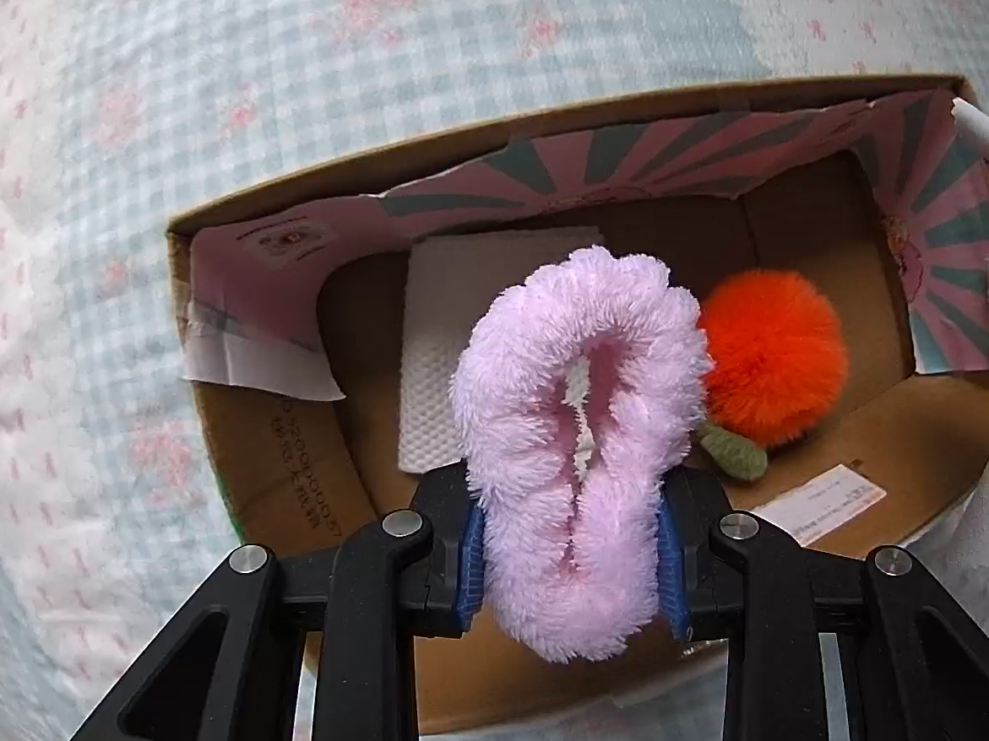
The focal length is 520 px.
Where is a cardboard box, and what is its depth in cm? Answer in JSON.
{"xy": [307, 471], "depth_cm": 16.0}
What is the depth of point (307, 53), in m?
0.222
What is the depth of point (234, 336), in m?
0.135
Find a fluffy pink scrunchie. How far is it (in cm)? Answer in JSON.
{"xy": [569, 551], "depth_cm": 8.5}
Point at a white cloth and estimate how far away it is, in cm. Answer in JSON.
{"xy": [456, 277], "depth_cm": 20.2}
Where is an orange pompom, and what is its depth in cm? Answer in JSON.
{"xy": [775, 345], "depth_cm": 18.9}
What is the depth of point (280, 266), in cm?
17.0
